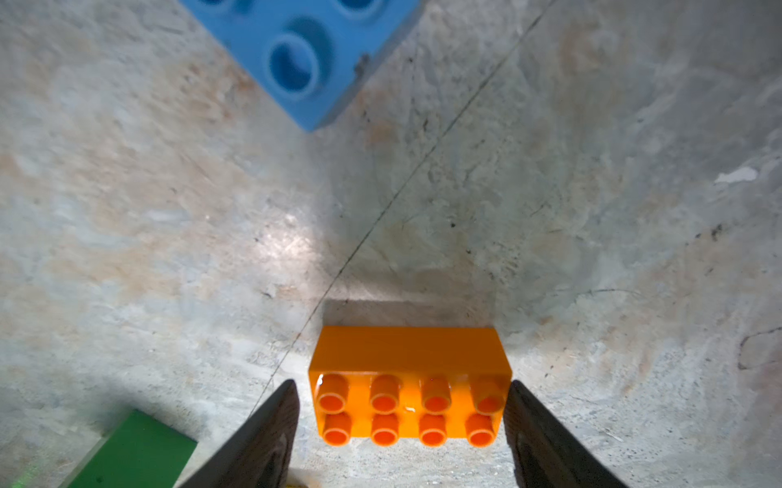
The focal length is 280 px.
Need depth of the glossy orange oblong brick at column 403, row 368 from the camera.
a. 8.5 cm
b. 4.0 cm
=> a.
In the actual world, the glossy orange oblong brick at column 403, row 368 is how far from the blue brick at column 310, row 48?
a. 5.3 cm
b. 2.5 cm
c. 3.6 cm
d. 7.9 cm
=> d.
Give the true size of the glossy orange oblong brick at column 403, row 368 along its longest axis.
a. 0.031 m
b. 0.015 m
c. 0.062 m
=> c.
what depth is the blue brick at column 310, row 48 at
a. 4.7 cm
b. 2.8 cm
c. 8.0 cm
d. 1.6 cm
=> a.
